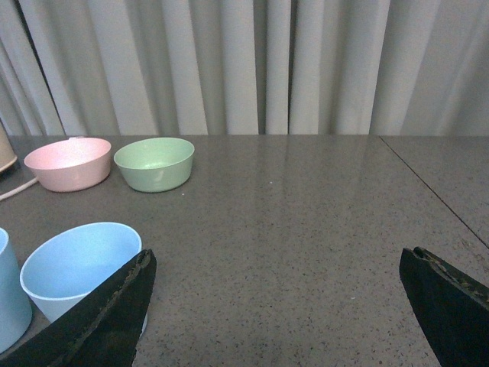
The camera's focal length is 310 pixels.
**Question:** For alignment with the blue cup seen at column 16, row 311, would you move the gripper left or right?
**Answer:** Left.

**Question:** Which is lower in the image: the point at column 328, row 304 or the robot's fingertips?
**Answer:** The point at column 328, row 304.

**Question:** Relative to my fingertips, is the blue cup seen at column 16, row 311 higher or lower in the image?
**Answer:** Lower.

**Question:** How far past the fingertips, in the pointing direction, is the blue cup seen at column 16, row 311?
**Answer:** 79 millimeters.

